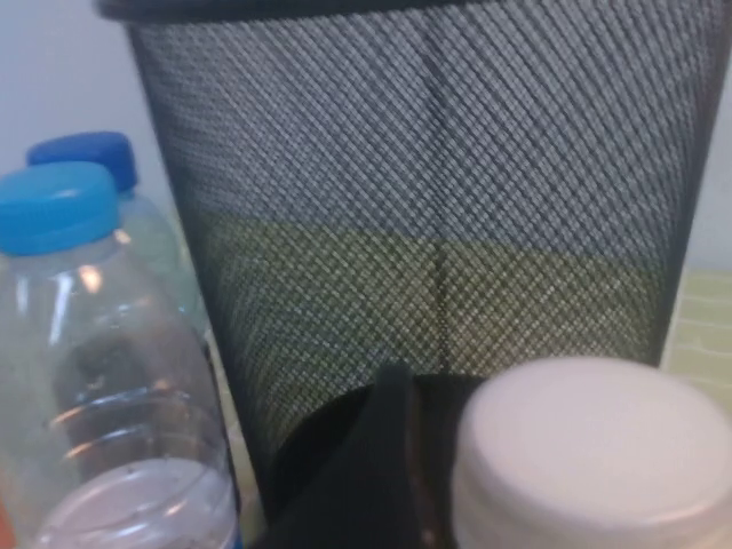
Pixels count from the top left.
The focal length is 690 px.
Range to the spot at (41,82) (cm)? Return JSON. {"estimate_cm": 79.6}
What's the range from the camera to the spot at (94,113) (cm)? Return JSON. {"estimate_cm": 82.3}
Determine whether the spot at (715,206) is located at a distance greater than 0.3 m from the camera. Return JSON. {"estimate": true}
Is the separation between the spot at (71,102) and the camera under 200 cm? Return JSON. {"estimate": true}
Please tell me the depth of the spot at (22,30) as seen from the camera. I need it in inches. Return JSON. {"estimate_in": 30.3}
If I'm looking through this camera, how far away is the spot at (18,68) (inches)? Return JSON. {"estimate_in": 30.9}
